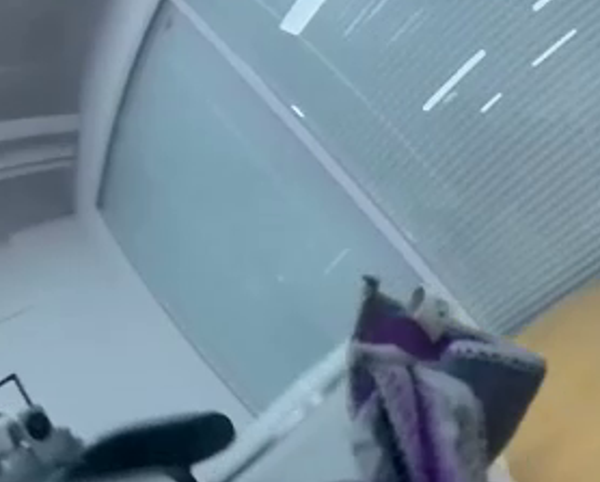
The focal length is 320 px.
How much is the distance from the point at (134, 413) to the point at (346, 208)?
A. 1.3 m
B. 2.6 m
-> A
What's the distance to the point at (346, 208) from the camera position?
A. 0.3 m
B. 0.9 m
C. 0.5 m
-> B
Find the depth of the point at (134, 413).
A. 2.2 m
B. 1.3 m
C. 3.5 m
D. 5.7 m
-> B
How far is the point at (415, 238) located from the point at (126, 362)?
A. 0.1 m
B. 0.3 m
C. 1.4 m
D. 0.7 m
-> C
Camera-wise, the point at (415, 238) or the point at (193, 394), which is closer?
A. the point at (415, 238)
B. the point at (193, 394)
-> A
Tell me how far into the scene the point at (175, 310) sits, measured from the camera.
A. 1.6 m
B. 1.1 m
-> A
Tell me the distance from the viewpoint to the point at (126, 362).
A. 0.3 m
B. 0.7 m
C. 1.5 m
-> C
